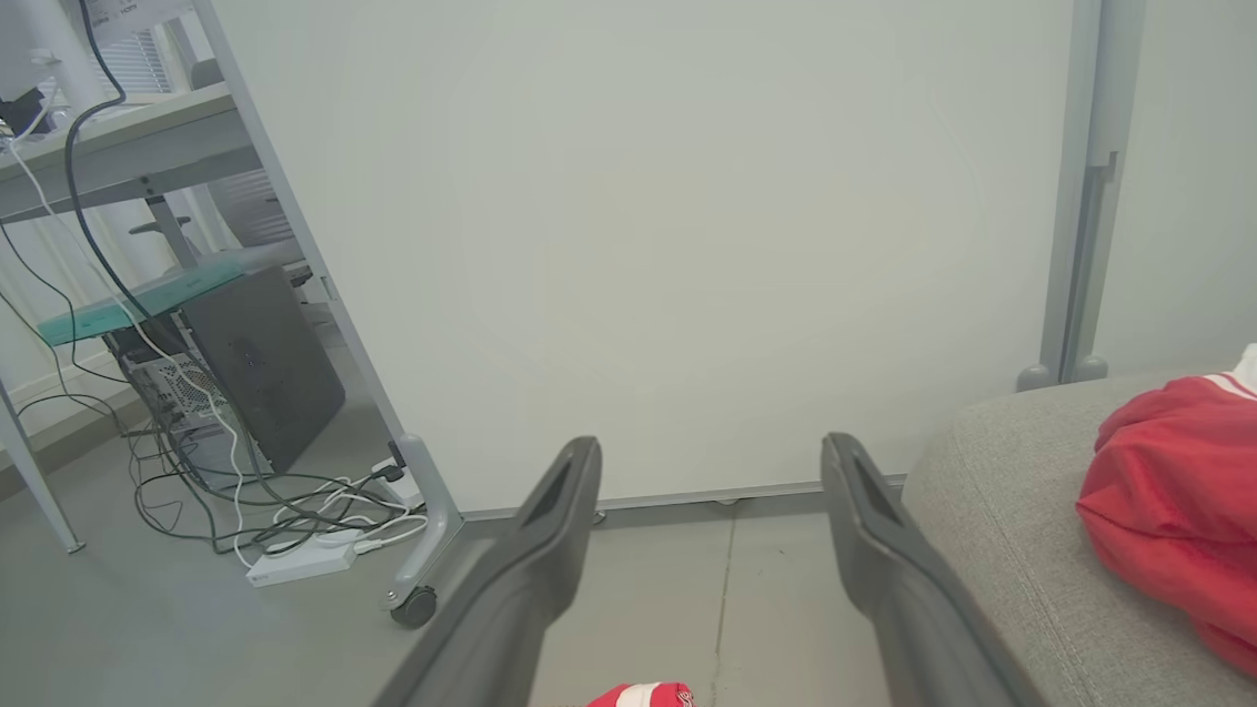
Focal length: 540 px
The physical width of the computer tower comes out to 513 millimeters.
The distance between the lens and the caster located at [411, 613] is 820 millimeters.
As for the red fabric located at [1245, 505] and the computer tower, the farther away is the computer tower.
